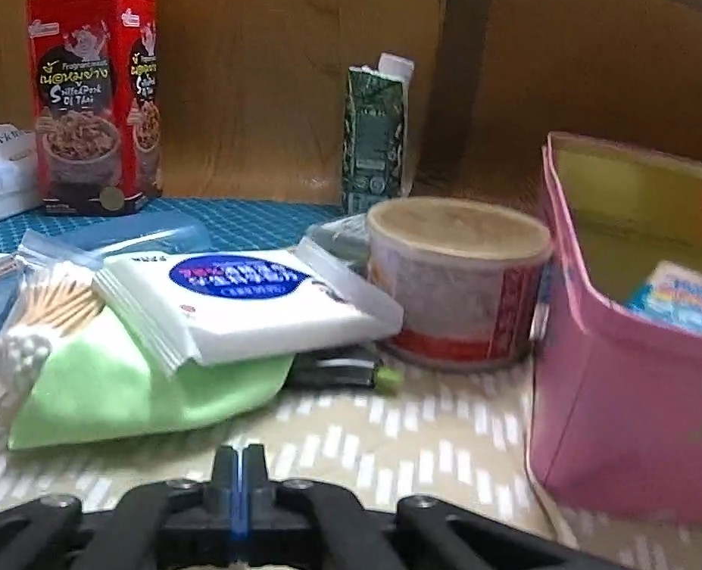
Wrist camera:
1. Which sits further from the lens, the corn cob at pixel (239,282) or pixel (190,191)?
No corn cob visible.
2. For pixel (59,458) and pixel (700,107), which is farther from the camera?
pixel (700,107)
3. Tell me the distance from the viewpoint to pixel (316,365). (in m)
0.218
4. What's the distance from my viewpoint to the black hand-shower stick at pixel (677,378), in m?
Not in this picture.
